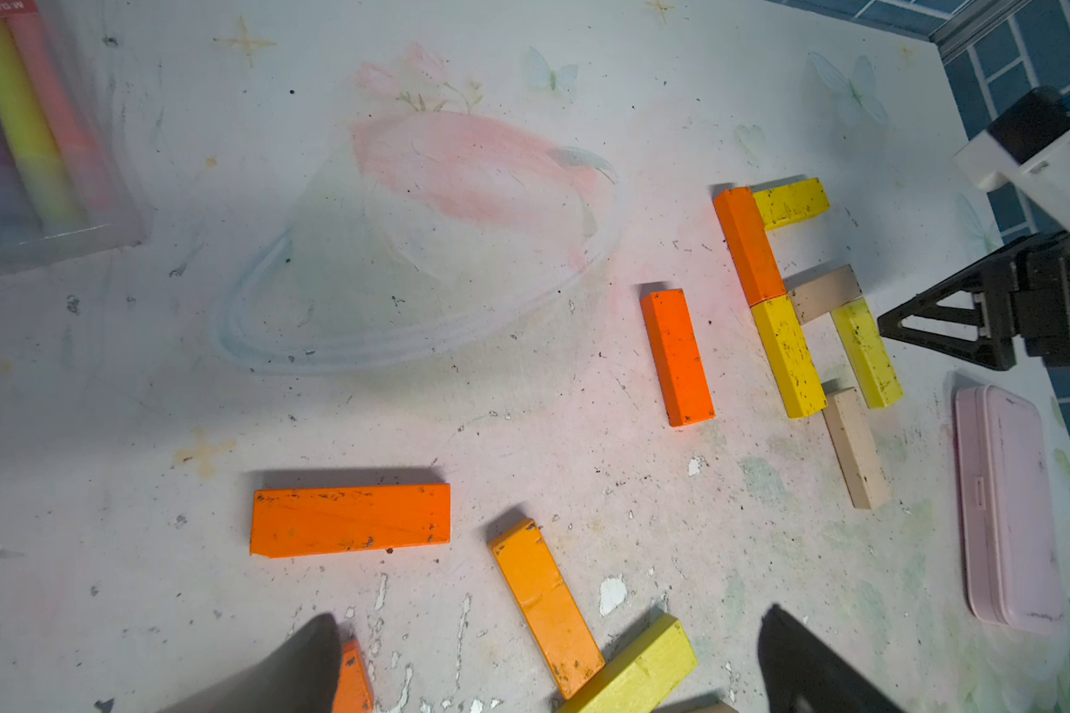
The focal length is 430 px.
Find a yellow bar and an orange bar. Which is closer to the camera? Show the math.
Yellow bar: pixel (851, 316), depth ≈ 36.7 cm
Orange bar: pixel (522, 551), depth ≈ 23.4 cm
Comparison: 23.4 < 36.7
Answer: orange bar
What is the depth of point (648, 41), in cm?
35.6
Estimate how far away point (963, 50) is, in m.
0.55
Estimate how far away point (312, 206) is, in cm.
23.8
